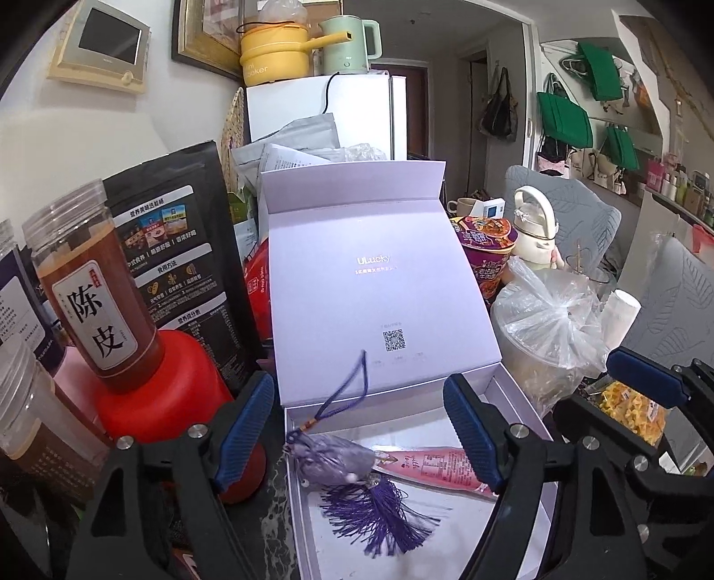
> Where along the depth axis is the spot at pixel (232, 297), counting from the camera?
approximately 24.4 centimeters
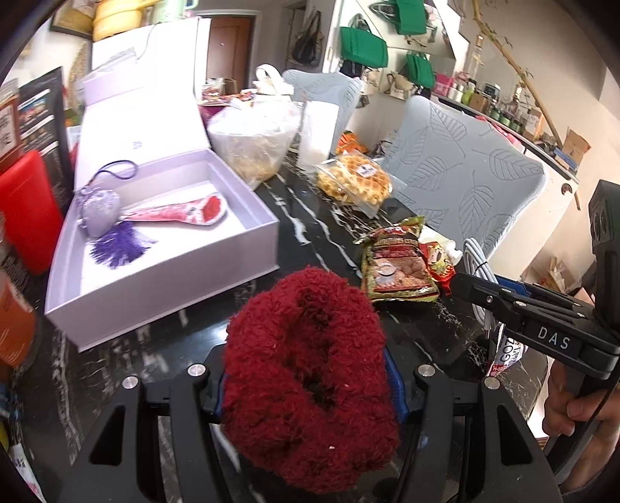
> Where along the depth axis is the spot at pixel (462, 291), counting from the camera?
approximately 14.6 centimeters
